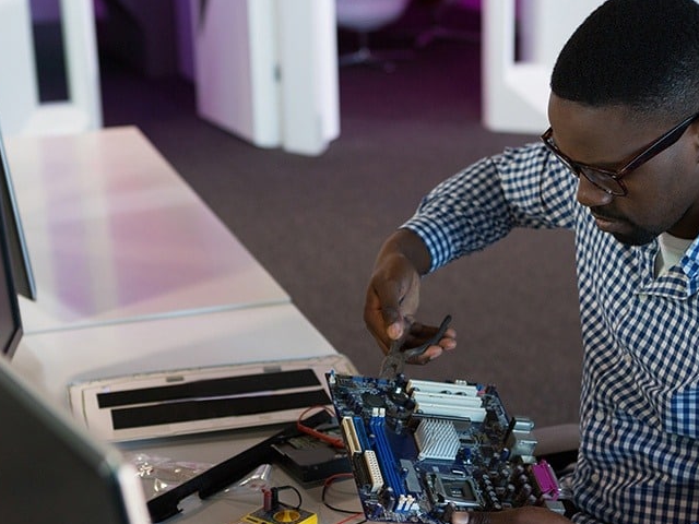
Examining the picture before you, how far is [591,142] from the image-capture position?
1345 millimetres

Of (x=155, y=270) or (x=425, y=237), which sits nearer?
(x=425, y=237)

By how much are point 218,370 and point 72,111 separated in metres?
4.28

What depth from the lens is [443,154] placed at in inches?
227

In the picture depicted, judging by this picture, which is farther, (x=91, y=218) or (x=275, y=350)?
(x=91, y=218)

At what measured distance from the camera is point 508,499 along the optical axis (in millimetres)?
1313

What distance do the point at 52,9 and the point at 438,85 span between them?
233cm

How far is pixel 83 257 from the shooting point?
241 cm

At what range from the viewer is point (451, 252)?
1.92 metres

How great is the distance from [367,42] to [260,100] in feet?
9.38

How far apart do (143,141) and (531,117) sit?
3.17 meters

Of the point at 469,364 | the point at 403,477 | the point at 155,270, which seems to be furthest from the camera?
the point at 469,364

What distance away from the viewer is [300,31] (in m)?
5.68

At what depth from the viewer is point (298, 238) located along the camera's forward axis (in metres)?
4.71

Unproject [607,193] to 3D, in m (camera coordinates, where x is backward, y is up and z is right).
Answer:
(-1.37, 0.08, 0.30)

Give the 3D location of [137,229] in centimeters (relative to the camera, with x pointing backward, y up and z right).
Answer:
(-256, 7, -45)

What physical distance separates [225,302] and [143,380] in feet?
1.26

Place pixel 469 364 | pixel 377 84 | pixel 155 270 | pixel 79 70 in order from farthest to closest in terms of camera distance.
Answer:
1. pixel 377 84
2. pixel 79 70
3. pixel 469 364
4. pixel 155 270

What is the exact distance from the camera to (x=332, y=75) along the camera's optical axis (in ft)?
19.2

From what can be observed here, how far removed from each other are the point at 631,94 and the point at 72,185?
1914 mm

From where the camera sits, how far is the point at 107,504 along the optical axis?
0.63m

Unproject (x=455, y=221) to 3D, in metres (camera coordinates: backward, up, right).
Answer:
(-1.92, 0.07, 0.17)

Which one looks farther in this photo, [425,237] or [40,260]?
[40,260]
